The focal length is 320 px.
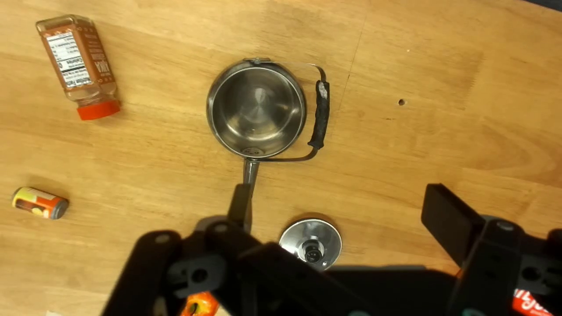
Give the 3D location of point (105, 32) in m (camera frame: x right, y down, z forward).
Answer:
(-0.204, -0.147, 0.373)

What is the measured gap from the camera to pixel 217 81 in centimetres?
32.3

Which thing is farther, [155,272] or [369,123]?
[369,123]

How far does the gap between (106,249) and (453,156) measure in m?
0.515

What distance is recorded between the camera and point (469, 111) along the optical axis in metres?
0.434

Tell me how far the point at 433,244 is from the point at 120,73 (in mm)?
501

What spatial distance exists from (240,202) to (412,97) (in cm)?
35.6

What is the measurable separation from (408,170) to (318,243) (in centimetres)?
16.8

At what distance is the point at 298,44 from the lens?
38.9cm

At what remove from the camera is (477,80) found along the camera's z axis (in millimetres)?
420

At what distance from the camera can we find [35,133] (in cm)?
40.7

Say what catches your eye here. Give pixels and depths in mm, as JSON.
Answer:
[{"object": "handle", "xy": [321, 116], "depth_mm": 351}]

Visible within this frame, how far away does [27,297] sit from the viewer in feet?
1.602

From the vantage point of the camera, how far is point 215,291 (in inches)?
4.51

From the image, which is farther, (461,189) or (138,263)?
(461,189)

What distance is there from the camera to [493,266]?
0.087 meters

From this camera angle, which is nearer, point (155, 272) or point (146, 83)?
point (155, 272)

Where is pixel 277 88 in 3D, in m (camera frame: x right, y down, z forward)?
(-0.005, -0.085, 0.383)
